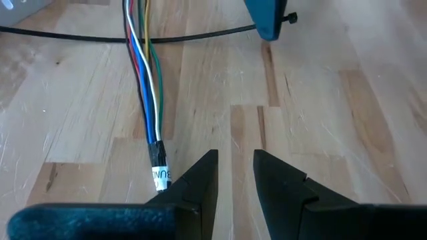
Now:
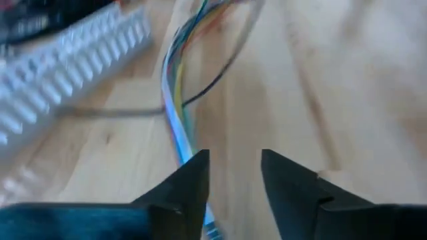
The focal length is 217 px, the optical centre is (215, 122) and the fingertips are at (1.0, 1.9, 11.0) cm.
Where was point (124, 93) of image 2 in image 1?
[78, 16]
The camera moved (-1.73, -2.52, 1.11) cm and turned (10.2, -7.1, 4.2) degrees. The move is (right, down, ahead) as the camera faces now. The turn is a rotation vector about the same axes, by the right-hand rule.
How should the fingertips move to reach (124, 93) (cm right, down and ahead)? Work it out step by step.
Match in image 1: (78, 16)
Lens distortion: small
With the camera's turn undone = (78, 16) rotated by (-10.2, 7.1, -4.2) degrees = (115, 73)
Shift in y = 73 - 93 = -20 px
Pixels from centre = 73 - 122 = -49 px
Depth = (focal length * move down - pixels from centre * move ahead) / shift = (217 * (-2.52) - (-49) * 1.11) / (-20) = (-546.84 - (-54.39)) / (-20) = -492.45 / (-20) = 24.6 cm
Right of the camera = (x - centre x) * depth / focal length = (124 - 215) * 24.6 / 217 = -10.3 cm
Down from the camera = (y - centre y) * depth / focal length = (93 - 122) * 24.6 / 217 = -3.3 cm
From the fingertips = (right, down, depth) - fingertips = (-10.3, -3.3, 24.6) - (1.0, 1.9, 11.0) = (-11.3, -5.2, 13.6) cm
Would closing now pinch that exact spot? no
